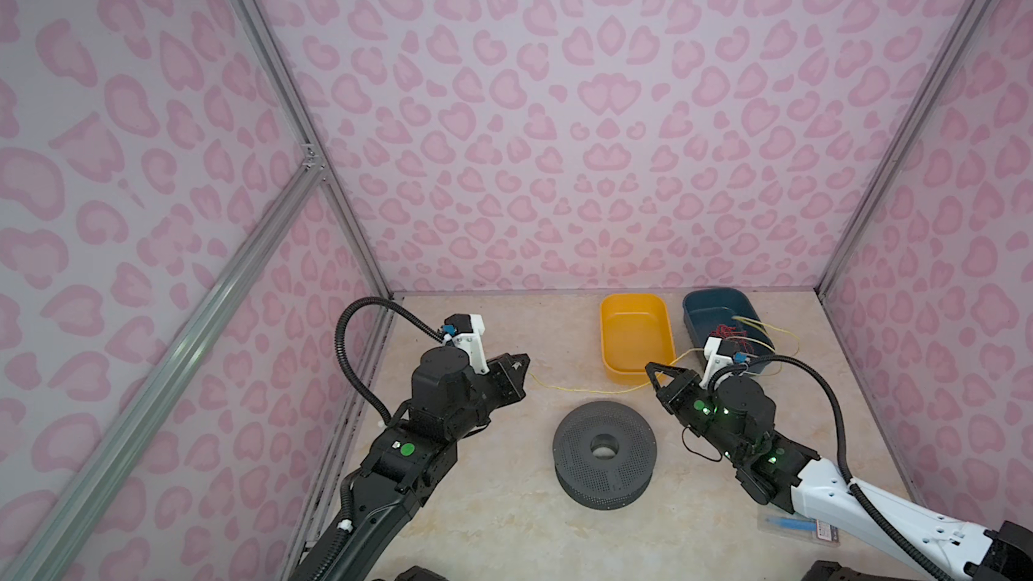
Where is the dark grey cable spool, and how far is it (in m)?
(595, 482), 0.834 m
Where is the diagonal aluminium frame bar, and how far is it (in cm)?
(310, 169), 91.4 cm
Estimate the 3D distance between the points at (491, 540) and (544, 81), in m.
0.859
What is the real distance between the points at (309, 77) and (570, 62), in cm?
48.2
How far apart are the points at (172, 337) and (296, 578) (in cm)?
43.0
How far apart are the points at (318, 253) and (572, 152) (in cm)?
58.6
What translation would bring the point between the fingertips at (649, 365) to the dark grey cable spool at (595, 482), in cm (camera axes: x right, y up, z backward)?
-8.8, -21.8, -6.4
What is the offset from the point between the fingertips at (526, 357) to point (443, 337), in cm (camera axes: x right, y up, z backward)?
-9.6, 3.4, 12.1
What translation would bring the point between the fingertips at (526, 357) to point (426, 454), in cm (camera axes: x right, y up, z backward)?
-8.4, -9.4, 22.5
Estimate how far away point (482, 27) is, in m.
0.807
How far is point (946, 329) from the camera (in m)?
0.874
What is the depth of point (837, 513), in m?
0.527
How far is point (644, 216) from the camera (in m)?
1.091
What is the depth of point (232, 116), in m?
0.744
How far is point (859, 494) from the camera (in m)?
0.513
